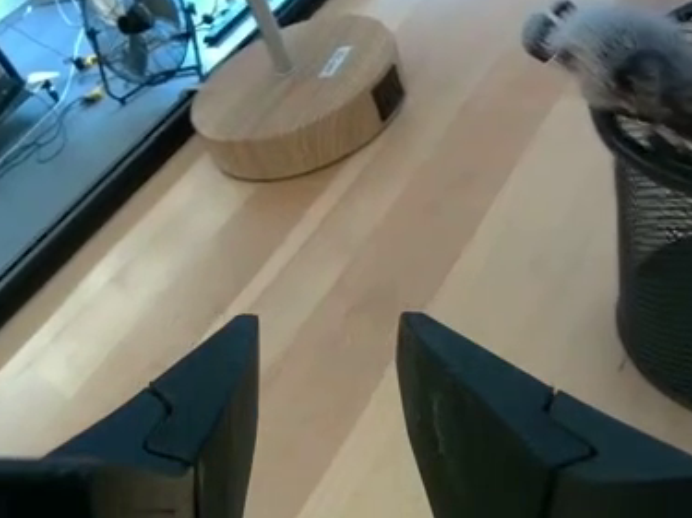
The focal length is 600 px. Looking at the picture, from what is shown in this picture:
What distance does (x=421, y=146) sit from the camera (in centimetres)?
34.1

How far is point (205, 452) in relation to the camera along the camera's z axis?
0.067 metres

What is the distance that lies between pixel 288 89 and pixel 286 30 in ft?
0.283

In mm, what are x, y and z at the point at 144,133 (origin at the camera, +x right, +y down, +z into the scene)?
(-149, -93, 426)

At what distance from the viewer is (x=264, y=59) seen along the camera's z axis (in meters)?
0.402

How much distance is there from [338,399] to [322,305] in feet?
0.170

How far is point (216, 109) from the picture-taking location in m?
0.378

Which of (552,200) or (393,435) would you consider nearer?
(393,435)

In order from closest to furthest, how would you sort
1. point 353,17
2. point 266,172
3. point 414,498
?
point 414,498, point 266,172, point 353,17

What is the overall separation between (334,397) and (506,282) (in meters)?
0.085

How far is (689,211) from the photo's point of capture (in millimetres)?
152

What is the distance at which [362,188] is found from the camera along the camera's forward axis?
0.331 meters

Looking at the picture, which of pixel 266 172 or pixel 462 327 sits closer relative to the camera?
pixel 462 327

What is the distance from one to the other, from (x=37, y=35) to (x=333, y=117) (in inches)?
165.46

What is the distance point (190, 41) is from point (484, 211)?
2772mm

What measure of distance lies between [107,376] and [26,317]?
0.314 feet

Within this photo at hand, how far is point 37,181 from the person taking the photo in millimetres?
2594

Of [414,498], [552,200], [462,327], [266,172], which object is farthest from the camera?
[266,172]

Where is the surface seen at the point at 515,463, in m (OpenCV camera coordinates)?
(0.017, 0.021, 0.064)

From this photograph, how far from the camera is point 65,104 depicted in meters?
3.143

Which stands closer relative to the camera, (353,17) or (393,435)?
(393,435)

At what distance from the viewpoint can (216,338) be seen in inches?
3.69

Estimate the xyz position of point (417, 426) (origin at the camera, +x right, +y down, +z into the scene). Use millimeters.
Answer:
(11, 26, 95)
